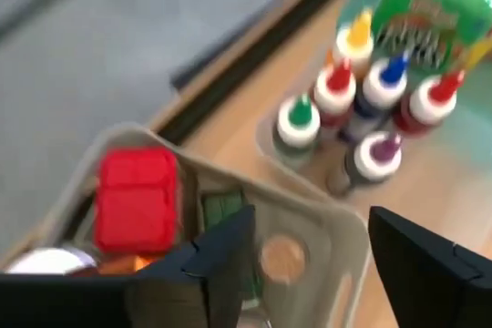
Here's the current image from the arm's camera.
Relative to where the gripper currently aims, the red bottle at [425, 106] lies 0.088 m to the right and 0.025 m up.
Compared with the fingertips, the red container at [137, 199] sits off to the side by 0.102 m to the left.
The red bottle at [425, 106] lies ahead of the gripper tips, along the gripper axis, by 0.111 m.
The axial distance from the jaws to the red container at [137, 199] is 0.068 m.
